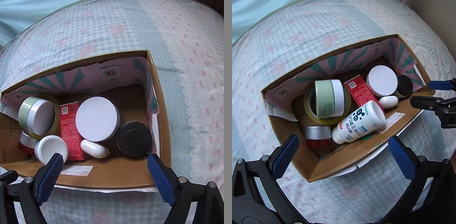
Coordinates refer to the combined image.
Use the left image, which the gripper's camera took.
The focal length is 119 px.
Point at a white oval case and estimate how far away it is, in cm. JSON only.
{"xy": [94, 148], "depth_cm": 17.4}
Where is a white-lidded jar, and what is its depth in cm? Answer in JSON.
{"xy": [96, 118], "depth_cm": 17.4}
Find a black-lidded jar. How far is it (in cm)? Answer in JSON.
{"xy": [134, 139], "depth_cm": 16.5}
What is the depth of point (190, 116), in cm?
18.8
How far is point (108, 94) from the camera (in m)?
0.22
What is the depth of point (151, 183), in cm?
10.9
